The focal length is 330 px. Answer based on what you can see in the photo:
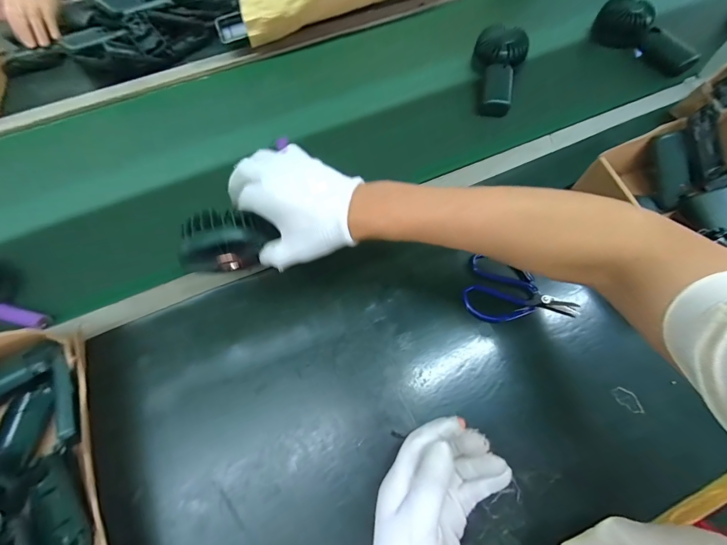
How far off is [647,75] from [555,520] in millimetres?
733

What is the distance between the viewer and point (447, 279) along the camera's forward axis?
393 millimetres

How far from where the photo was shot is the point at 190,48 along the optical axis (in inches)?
25.10

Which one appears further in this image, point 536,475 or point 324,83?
point 324,83

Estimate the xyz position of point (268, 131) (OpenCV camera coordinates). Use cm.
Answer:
(-20.1, -29.8, 69.3)

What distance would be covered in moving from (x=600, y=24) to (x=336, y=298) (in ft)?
2.306

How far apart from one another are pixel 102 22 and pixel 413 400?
2.893ft

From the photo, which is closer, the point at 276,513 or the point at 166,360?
the point at 276,513

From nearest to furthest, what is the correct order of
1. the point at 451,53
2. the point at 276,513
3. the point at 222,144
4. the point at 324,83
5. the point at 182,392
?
the point at 276,513
the point at 182,392
the point at 451,53
the point at 324,83
the point at 222,144

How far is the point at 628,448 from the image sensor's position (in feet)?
1.132

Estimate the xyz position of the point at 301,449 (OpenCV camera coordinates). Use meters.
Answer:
(-0.063, 0.178, 0.328)

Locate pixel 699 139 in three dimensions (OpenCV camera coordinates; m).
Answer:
(0.399, -0.158, 0.388)

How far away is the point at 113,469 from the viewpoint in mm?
325

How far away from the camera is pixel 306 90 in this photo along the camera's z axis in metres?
0.643

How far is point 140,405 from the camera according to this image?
0.348 m

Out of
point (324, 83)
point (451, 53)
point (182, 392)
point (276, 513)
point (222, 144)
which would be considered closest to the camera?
point (276, 513)

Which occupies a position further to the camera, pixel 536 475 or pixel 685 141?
pixel 685 141

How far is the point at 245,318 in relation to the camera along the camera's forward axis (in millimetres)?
384

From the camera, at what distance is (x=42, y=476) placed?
310mm

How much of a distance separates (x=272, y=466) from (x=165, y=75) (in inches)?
26.78

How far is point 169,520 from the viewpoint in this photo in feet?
1.006

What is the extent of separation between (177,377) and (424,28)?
646mm

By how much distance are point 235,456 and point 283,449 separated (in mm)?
48
